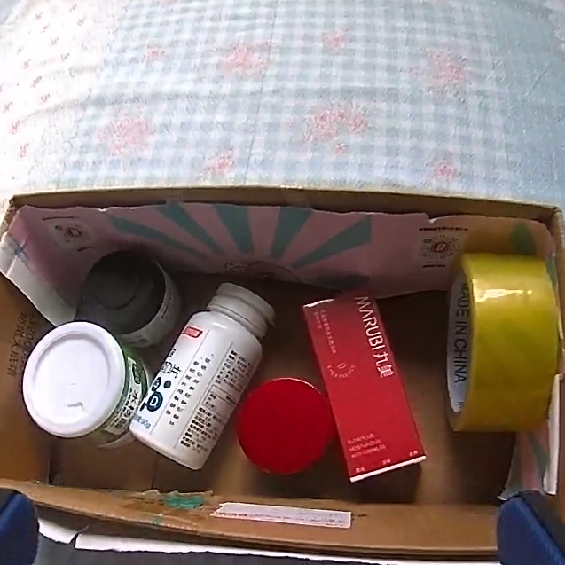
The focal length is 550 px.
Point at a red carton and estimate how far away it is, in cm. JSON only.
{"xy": [365, 384], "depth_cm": 28.9}
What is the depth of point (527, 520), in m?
0.097
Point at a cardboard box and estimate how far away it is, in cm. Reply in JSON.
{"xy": [264, 521], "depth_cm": 24.0}
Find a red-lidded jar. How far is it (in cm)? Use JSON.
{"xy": [282, 424], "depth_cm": 29.1}
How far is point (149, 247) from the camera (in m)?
0.333
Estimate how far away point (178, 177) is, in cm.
39.8
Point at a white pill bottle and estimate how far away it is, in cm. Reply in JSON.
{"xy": [215, 375], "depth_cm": 30.2}
